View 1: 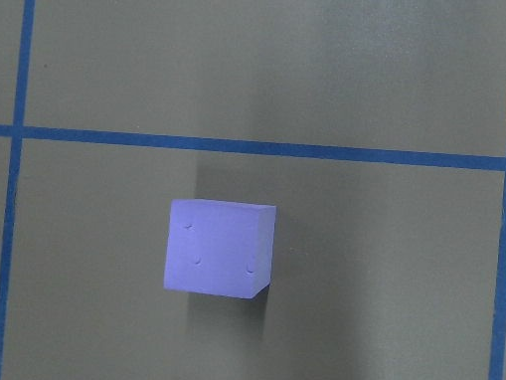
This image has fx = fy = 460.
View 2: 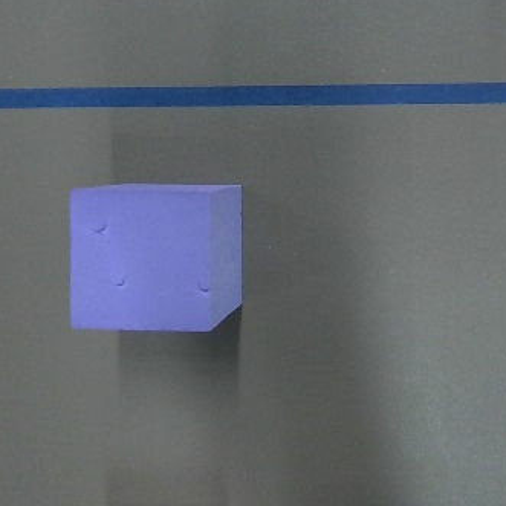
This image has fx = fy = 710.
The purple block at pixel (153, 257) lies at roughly 29.8 cm from the camera.
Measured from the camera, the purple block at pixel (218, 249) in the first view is 30.2 cm away.
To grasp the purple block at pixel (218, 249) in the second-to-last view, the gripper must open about 7.7 cm.
